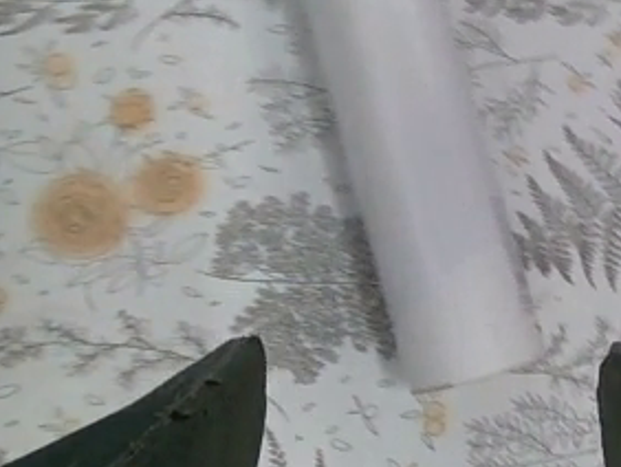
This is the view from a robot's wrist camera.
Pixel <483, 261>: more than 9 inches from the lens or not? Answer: yes
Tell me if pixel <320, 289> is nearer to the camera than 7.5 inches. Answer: no
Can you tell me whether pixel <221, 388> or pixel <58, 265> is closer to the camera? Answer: pixel <221, 388>
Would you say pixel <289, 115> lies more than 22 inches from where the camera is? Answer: no
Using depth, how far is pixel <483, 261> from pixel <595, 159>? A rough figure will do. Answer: 5 inches
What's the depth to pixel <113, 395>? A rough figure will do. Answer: 15 inches
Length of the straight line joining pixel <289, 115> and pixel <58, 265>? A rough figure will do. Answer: 5 inches
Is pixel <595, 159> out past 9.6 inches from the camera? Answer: yes
